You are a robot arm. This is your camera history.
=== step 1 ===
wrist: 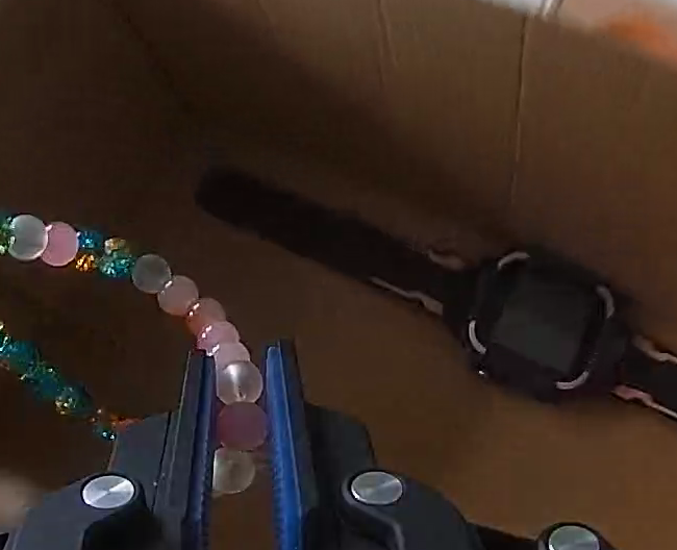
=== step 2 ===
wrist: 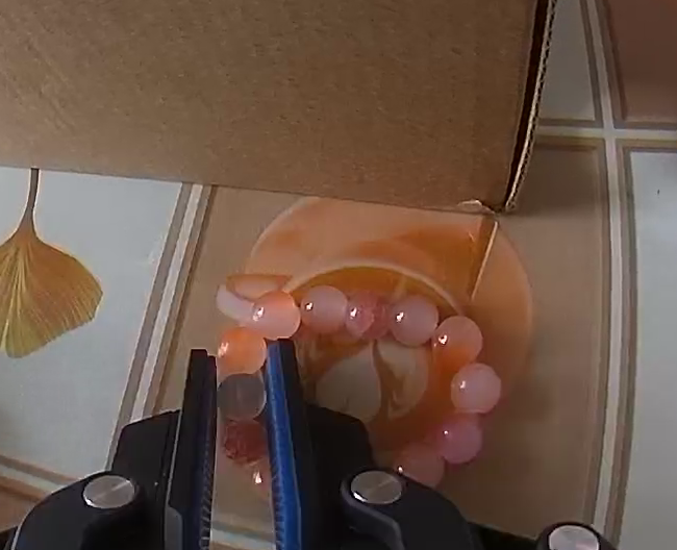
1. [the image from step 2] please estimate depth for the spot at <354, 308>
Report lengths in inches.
5.3
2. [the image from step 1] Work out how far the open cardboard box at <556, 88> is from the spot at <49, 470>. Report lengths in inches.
8.6
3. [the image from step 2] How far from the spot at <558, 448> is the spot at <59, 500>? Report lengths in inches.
3.6
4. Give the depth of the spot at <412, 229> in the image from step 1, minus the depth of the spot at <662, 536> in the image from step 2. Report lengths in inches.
4.7
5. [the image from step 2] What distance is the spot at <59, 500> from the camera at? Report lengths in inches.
3.0
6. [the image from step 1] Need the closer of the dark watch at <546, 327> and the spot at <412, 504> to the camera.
spot at <412, 504>
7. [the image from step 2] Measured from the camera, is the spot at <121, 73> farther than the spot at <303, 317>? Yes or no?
no
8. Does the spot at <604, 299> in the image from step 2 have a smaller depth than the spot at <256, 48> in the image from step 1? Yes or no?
yes
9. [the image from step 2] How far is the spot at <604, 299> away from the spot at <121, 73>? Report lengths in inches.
4.2
